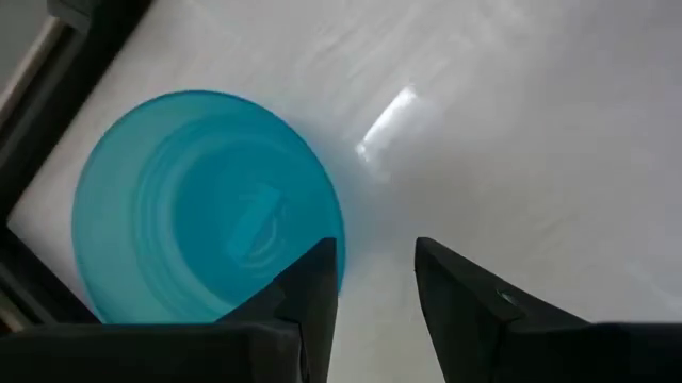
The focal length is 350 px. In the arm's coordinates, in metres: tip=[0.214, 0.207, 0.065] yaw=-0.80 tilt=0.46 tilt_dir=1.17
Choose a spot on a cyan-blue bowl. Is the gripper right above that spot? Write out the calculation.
Cyan-blue bowl: at (203, 207)
Where the gripper would land: (387, 242)
Offset right in the image ≈ -0.094 m
Offset up in the image ≈ 0.018 m
Image right, in the arm's axes = (cos(yaw), sin(yaw)) = (cos(-0.80), sin(-0.80)) = (0.697, -0.717)
Image up, in the arm's axes = (-sin(yaw), cos(yaw)) = (0.717, 0.697)
Move = offset right · image right + offset up · image up = -0.094 · (0.697, -0.717) + 0.018 · (0.717, 0.697) = (-0.053, 0.080) m
New position = tip + move = (0.214, 0.207) + (-0.053, 0.080) = (0.161, 0.287) m
Distance to move = √((-0.053)² + 0.080²) = 0.096 m
Lined up (within 0.02 m)? 0.096 ≥ 0.02, so no
